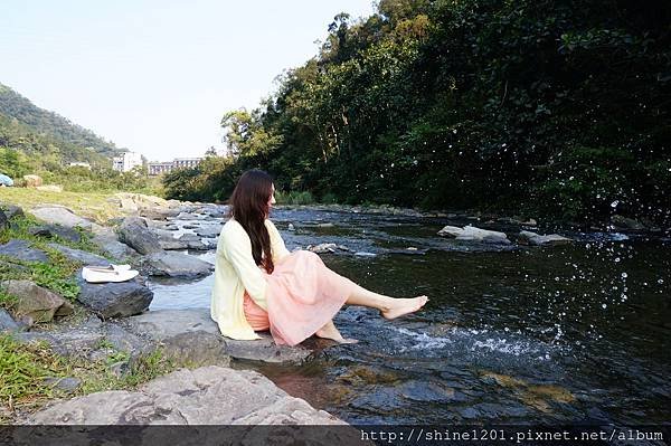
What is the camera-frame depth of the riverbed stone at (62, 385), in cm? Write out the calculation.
Edges: (44, 383), (81, 383)
Actual size across the view: about 18.8 cm
Size in pixels = 81 - 44 = 37 px
Focal length: about 470 px
Depth = focal length * actual size / size in pixels = 470 * 18.8 / 37 = 238.8 cm
